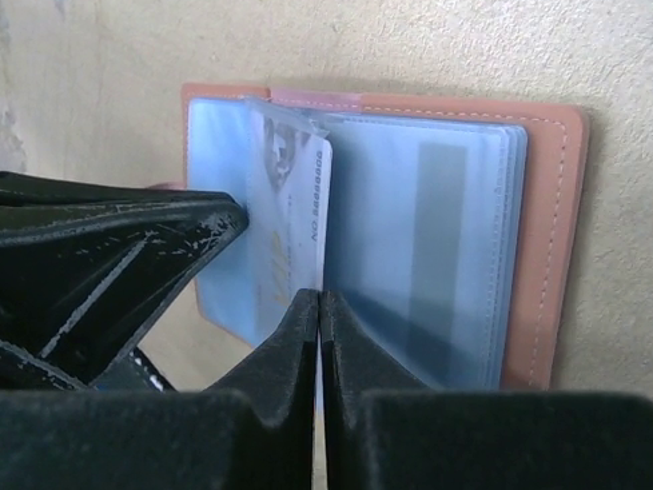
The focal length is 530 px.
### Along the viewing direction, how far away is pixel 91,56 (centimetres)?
27.0 centimetres

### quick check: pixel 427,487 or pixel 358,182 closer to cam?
pixel 427,487

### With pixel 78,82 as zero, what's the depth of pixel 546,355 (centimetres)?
-16.5 centimetres

